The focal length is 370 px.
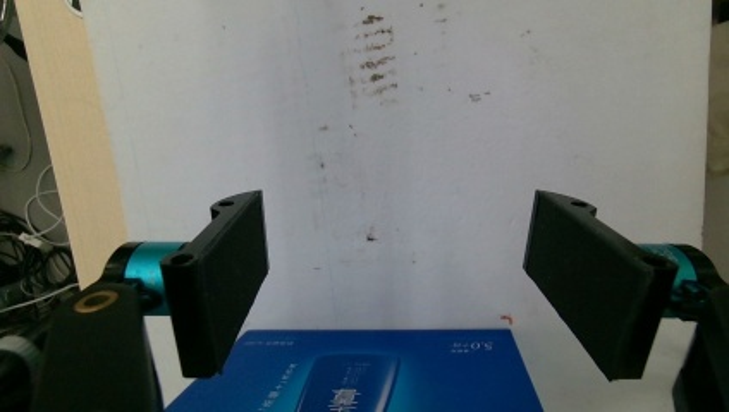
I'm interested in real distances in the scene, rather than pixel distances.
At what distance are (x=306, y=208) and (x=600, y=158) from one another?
0.24 meters

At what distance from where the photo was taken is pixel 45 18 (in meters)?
0.37

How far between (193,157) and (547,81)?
0.31m

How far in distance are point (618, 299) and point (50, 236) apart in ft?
5.23

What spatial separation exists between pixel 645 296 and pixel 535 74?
0.26 metres

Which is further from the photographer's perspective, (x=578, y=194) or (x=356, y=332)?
(x=356, y=332)

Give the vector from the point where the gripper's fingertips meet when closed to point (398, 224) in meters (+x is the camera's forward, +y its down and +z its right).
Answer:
(0.209, 0.008, 0.019)

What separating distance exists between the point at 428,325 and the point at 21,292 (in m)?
1.56

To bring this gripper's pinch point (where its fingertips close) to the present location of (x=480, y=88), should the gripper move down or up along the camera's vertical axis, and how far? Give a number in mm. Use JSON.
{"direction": "up", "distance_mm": 101}

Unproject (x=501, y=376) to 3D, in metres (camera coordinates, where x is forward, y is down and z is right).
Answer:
(0.259, 0.119, 0.095)

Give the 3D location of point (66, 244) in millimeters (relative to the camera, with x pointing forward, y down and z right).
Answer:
(1208, 126, -975)

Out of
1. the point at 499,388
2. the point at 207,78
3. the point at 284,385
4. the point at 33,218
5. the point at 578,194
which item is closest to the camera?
the point at 499,388

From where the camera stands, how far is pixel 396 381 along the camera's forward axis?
0.862ft

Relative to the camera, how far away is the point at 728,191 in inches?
12.03

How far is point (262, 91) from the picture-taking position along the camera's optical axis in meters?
0.32

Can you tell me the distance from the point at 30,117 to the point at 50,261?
473mm

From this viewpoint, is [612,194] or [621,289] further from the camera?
[612,194]

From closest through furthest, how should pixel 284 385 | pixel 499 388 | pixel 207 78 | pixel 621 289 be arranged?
1. pixel 621 289
2. pixel 499 388
3. pixel 284 385
4. pixel 207 78

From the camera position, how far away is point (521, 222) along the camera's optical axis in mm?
305

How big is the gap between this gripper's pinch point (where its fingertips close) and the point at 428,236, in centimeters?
21.2

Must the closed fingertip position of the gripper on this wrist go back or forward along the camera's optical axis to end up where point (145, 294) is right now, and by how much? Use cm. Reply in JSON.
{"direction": "back", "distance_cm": 4.0}

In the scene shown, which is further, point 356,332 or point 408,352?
point 356,332

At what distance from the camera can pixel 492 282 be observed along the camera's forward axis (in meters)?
0.32

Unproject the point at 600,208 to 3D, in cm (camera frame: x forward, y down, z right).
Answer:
(29.3, 0.2, 18.7)

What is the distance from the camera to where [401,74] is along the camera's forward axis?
0.992 ft

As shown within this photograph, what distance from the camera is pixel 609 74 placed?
0.28 meters

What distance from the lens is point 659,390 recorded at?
30.7cm
